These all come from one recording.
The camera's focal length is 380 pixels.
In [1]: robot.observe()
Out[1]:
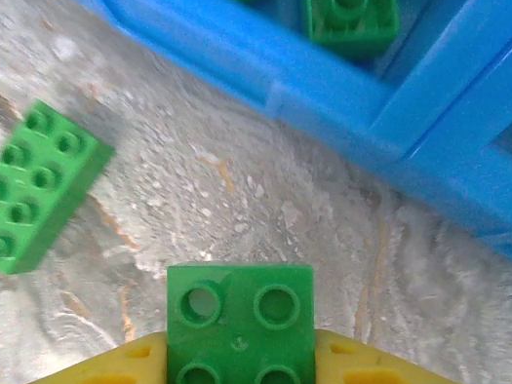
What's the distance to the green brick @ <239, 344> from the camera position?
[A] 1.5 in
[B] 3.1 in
[B] 3.1 in

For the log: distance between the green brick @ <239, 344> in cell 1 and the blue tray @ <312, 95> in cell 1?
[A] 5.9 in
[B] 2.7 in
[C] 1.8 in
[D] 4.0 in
[B] 2.7 in

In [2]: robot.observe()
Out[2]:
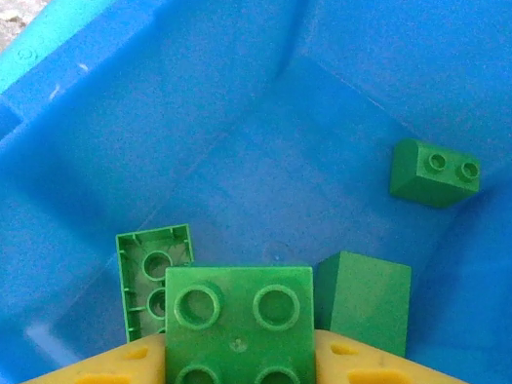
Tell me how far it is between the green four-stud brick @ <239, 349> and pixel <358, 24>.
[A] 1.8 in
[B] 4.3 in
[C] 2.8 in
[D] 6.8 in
[D] 6.8 in

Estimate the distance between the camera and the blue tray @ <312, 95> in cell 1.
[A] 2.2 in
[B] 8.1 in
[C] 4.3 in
[C] 4.3 in

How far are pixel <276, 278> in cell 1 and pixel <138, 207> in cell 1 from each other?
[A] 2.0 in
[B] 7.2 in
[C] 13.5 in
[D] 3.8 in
[D] 3.8 in

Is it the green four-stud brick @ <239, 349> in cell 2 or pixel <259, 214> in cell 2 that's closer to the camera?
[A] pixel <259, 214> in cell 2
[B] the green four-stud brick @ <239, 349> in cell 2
[B] the green four-stud brick @ <239, 349> in cell 2

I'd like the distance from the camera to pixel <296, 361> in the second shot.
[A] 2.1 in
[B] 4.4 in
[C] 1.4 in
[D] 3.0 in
[D] 3.0 in

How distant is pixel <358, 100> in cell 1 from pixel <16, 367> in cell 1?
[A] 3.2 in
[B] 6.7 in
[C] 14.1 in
[B] 6.7 in

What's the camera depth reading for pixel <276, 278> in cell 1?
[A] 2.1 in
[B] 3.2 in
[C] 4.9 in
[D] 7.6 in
[B] 3.2 in

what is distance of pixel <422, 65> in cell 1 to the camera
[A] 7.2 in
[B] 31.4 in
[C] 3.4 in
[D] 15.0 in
[C] 3.4 in

